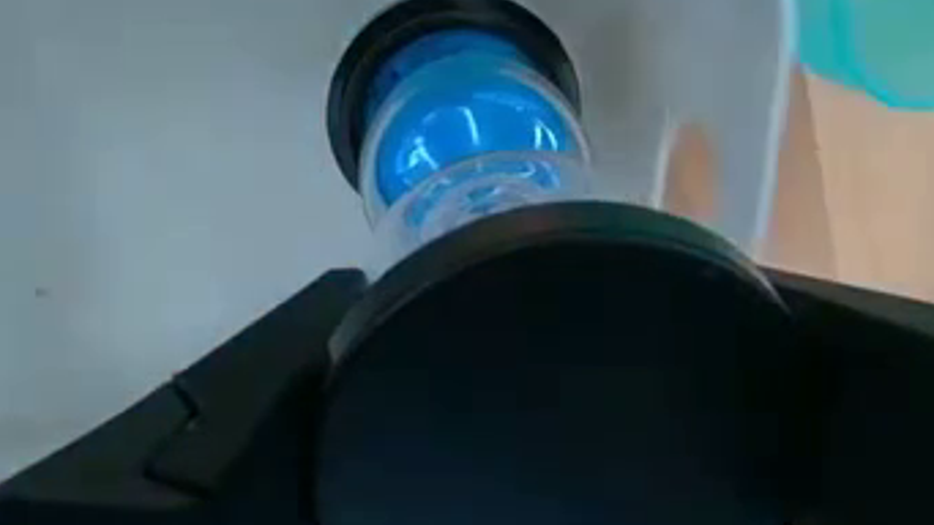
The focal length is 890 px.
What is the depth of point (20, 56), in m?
0.185
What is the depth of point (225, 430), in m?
0.065
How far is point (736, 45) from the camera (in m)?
0.141
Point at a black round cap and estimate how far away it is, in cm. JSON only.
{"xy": [547, 449], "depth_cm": 7.7}
